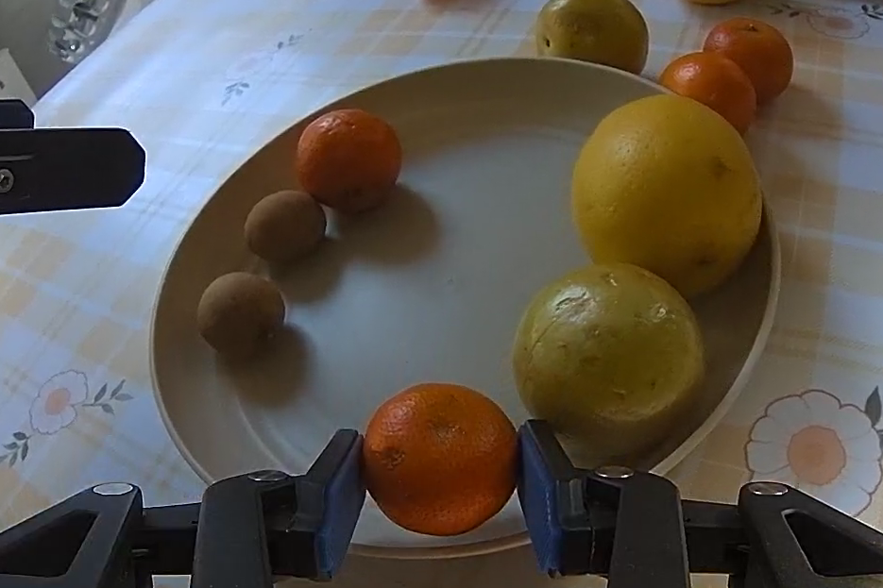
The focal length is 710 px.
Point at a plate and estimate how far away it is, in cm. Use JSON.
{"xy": [464, 176], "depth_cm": 26.1}
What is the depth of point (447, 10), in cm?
37.1
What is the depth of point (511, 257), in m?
0.23
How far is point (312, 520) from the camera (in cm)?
9.3
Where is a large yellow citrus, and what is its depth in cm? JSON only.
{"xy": [666, 193], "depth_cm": 16.9}
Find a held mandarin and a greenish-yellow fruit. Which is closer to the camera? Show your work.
Held mandarin: at (440, 458), depth ≈ 12.2 cm
Greenish-yellow fruit: at (606, 348), depth ≈ 15.2 cm
Comparison: 12.2 < 15.2
Answer: held mandarin
